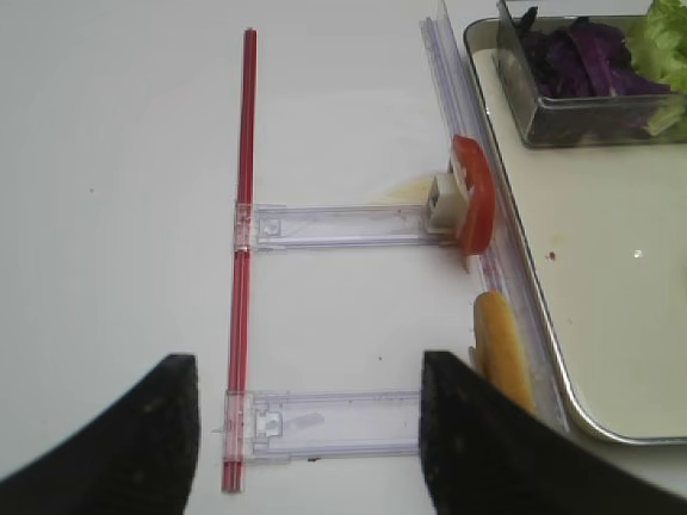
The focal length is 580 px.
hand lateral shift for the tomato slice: Right by 10.5 centimeters.
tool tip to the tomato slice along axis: 23.6 centimeters.
